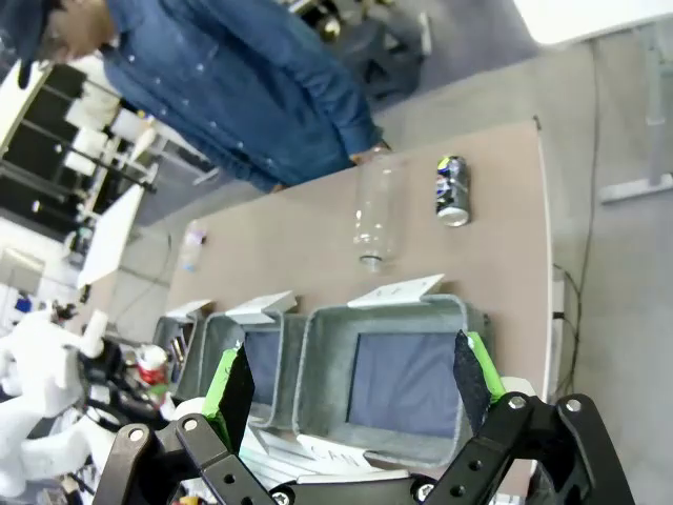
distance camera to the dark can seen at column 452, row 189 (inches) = 23.7
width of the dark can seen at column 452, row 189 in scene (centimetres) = 5.7
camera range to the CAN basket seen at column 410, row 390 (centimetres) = 57.2
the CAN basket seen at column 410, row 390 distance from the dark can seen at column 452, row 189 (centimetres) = 33.0
